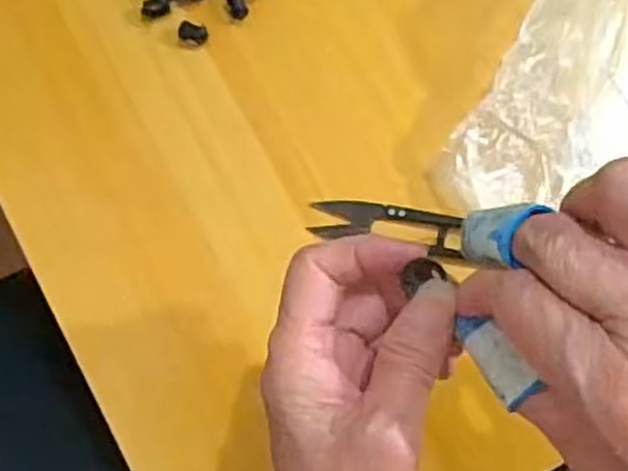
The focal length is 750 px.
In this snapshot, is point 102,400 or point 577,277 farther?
point 102,400

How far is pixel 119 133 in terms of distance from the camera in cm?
39.6

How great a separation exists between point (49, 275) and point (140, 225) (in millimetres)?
51

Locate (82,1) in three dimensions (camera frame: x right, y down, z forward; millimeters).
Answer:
(-120, -121, 411)

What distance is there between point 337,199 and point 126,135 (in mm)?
113

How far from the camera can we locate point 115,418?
1.203ft

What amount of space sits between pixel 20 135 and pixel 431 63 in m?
0.211

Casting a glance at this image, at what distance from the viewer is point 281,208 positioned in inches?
14.96

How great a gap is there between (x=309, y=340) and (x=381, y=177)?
14.2 cm

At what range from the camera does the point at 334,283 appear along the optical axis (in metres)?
0.264

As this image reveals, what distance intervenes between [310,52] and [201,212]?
0.098m

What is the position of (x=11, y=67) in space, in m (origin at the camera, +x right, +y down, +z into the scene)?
(-0.155, -0.086, 0.406)

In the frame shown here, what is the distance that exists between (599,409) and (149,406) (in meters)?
0.234

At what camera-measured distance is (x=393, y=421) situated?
231 mm

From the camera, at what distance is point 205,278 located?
0.377 m

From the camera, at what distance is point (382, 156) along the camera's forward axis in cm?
37.7

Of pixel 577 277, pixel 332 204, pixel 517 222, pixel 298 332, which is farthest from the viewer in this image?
pixel 332 204

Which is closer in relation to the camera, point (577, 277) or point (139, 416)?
point (577, 277)

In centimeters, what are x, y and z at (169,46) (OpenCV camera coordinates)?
(-7.4, -9.7, 40.1)

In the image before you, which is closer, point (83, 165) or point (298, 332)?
point (298, 332)

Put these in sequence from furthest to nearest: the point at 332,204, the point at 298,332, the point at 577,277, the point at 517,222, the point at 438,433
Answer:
1. the point at 332,204
2. the point at 438,433
3. the point at 298,332
4. the point at 517,222
5. the point at 577,277

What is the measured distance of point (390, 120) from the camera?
379 mm

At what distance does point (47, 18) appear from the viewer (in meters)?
0.412
